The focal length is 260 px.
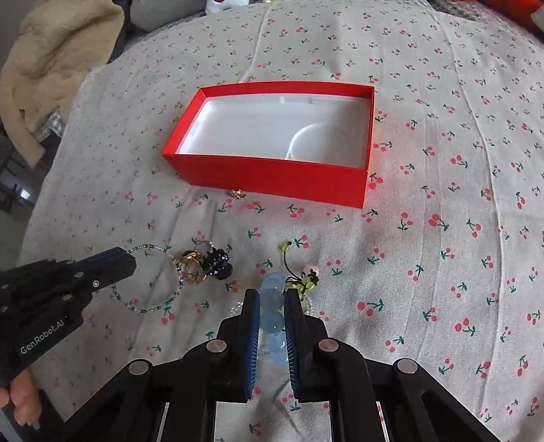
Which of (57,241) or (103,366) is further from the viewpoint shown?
(57,241)

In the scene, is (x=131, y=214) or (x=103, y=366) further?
(x=131, y=214)

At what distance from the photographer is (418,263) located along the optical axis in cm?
16.6

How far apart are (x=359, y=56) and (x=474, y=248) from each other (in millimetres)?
268

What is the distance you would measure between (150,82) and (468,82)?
0.523 meters

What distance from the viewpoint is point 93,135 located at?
396 millimetres

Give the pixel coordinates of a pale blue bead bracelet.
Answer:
(273,313)

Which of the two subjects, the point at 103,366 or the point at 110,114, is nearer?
the point at 103,366

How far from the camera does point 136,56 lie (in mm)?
419

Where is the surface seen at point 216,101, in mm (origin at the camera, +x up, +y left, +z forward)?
(128, 58, 246)

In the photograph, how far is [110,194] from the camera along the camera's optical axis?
28.3cm

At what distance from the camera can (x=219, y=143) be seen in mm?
225

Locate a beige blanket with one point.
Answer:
(60, 35)

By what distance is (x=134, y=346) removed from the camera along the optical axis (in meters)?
0.190

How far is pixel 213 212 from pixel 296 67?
223 millimetres

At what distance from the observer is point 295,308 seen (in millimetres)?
96

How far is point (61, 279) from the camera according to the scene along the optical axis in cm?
12.8

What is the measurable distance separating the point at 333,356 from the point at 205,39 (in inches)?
19.39

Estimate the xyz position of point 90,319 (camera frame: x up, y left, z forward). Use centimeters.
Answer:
(-10.6, 20.1, 21.4)
